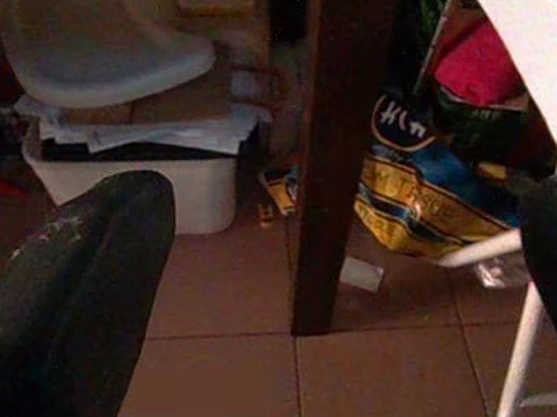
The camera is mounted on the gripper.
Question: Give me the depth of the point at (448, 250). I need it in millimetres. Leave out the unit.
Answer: 805

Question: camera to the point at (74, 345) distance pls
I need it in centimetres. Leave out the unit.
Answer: 6.7

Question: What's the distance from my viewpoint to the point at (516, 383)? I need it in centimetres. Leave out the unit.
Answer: 64.7

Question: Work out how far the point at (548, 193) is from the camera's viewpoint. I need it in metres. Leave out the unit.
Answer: 0.095

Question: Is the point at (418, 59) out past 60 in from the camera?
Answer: No.

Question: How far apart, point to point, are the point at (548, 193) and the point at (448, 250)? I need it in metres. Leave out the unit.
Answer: 0.740

